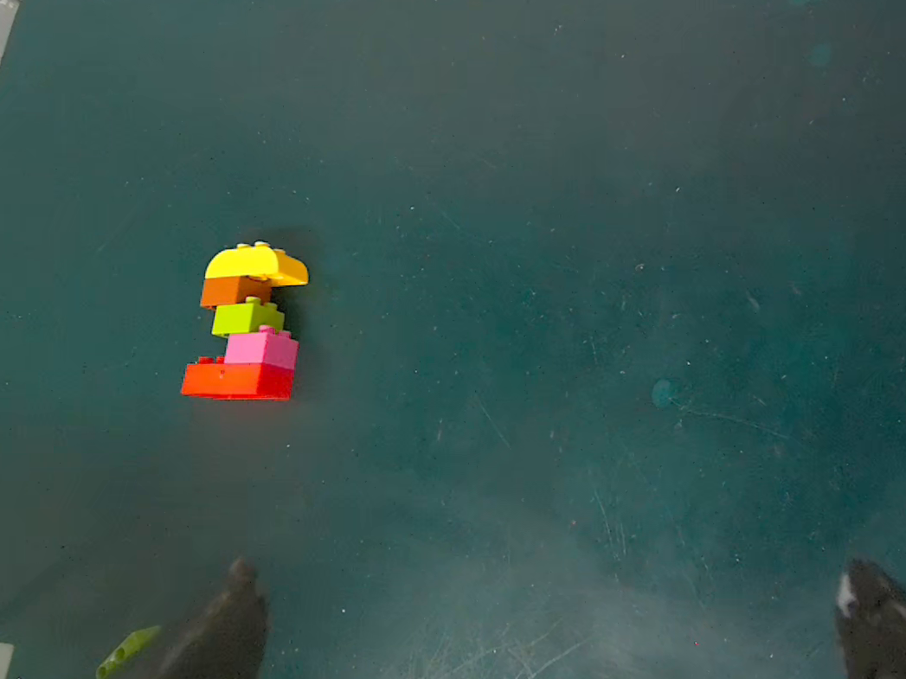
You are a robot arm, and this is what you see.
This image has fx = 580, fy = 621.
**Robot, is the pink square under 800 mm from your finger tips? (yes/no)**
Yes.

